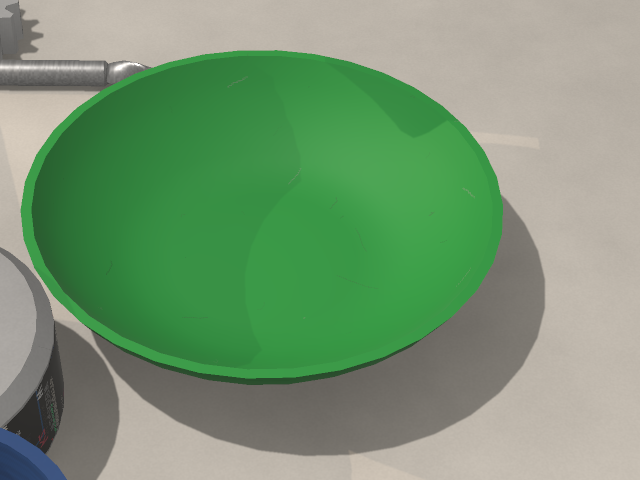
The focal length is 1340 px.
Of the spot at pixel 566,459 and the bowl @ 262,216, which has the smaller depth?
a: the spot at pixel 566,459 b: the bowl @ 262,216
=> a
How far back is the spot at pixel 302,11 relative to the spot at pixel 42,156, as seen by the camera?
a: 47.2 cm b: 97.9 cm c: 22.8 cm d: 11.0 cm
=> d
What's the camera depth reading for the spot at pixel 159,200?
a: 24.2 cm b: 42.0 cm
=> b
